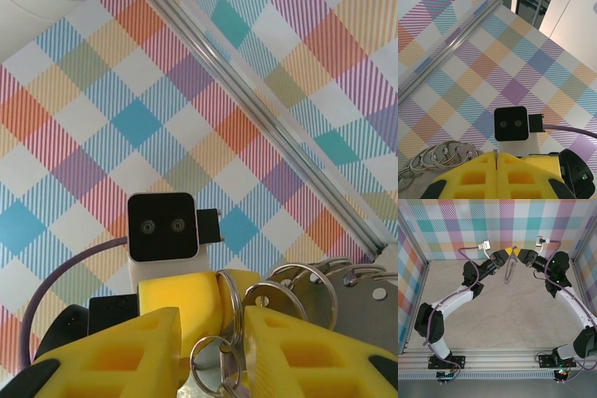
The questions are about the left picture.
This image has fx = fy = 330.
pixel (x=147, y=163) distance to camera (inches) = 30.2
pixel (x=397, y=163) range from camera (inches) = 23.5
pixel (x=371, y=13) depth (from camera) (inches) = 17.1
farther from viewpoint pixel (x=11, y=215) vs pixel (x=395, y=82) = pixel (x=11, y=215)
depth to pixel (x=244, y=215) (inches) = 31.8
